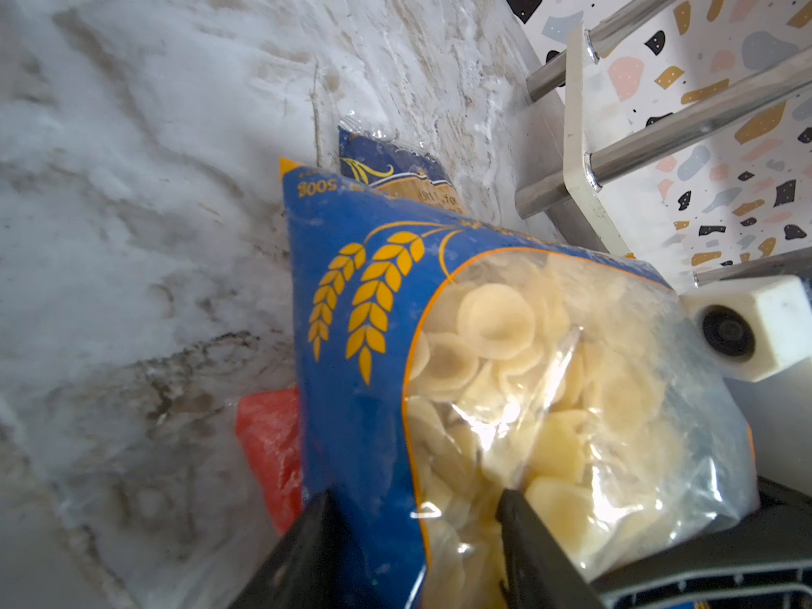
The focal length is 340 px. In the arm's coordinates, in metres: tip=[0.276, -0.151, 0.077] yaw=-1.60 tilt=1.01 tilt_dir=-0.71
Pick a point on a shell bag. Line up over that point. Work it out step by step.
Shell bag: at (503, 360)
Spot straight below the gripper: (418, 520)
Offset right in the picture ≈ 0.005 m
Offset up in the picture ≈ 0.039 m
Picture right, in the arm's axes = (cos(yaw), sin(yaw)) = (cos(-1.60), sin(-1.60)) = (-0.029, -1.000)
Picture up, in the arm's axes = (-sin(yaw), cos(yaw)) = (1.000, -0.029)
Move = offset right × picture right + offset up × picture up = 0.005 × (-0.029, -1.000) + 0.039 × (1.000, -0.029) = (0.039, -0.006) m
New position = tip + move = (0.276, -0.151) + (0.039, -0.006) = (0.315, -0.157) m
Distance to move = √(0.039² + (-0.006)²) = 0.039 m
Lined up before moving (within 0.02 m)? 0.039 ≥ 0.02, so no
